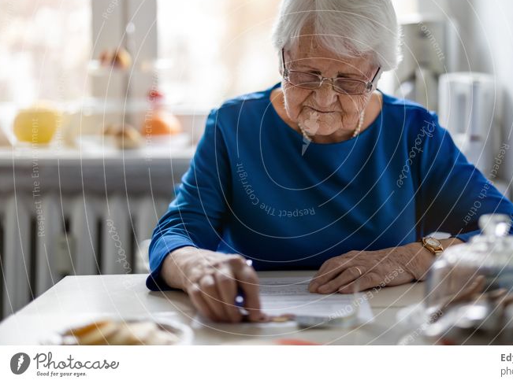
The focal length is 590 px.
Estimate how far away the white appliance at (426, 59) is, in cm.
144.5
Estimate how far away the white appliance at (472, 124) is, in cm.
135.9
